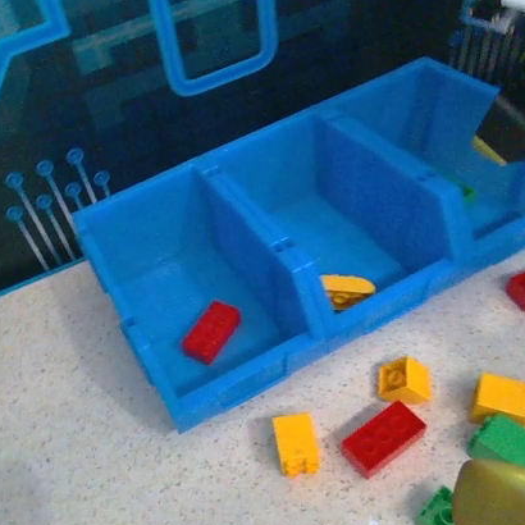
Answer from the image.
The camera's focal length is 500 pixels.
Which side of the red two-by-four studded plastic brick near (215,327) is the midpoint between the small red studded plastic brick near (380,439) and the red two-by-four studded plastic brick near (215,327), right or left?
Right
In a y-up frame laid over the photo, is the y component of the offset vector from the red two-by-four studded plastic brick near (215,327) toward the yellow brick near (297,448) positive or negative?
Negative
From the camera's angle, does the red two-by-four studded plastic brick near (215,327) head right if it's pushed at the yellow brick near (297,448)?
Yes
